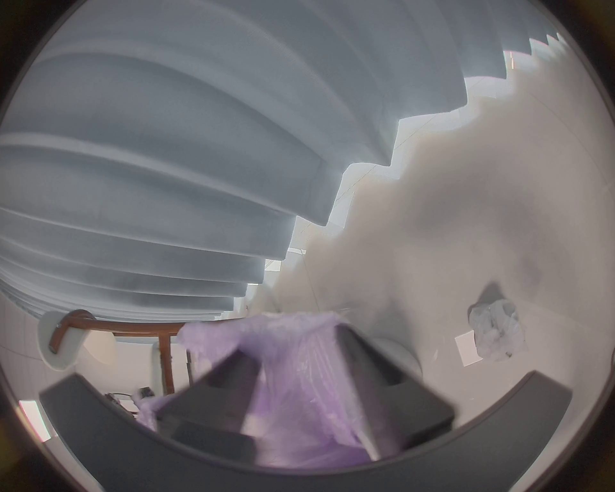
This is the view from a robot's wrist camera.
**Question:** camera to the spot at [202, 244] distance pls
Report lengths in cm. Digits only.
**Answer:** 37.1

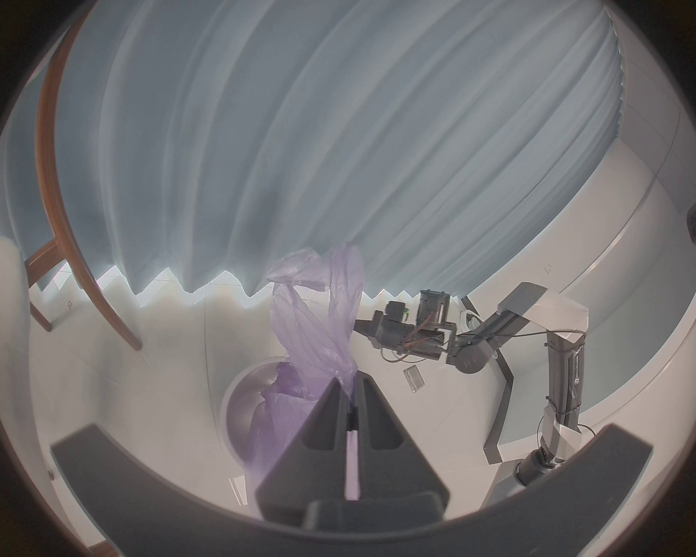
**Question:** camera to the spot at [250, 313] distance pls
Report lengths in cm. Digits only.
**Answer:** 60.3

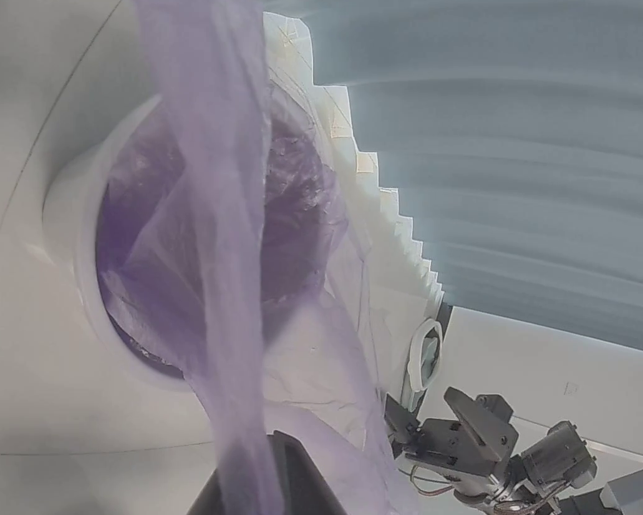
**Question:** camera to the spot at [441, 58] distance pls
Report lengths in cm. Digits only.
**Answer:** 50.0

